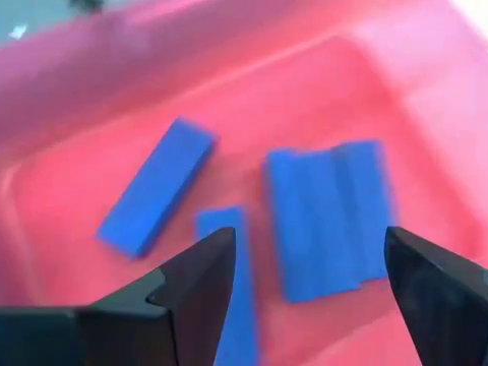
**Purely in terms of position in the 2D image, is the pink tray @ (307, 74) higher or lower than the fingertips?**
In the 2D image, the pink tray @ (307, 74) appears higher than the fingertips.

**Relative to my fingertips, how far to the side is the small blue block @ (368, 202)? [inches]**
Taken left-right from the claw, the small blue block @ (368, 202) is located 1.3 inches right.

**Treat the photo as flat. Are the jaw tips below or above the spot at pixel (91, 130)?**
The jaw tips appear below the spot at pixel (91, 130) in the photo.

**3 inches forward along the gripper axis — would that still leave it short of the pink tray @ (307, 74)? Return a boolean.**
true

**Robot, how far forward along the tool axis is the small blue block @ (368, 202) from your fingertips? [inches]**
Counting only the direction the gripper points, the small blue block @ (368, 202) is ahead of the jaw tips by 2.3 inches.

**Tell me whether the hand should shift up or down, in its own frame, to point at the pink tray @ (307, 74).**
In the tool frame, the vertical direction toward the pink tray @ (307, 74) is up.

